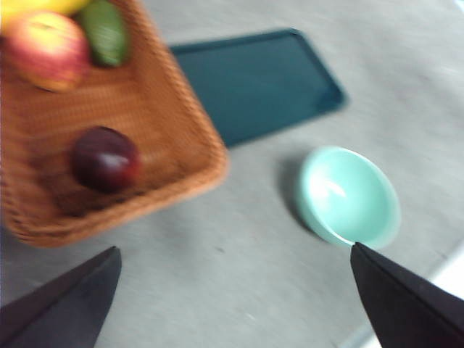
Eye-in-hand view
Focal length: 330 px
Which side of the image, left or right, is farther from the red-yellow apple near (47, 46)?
right
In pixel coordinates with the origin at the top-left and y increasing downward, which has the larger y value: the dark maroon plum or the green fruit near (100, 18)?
the dark maroon plum
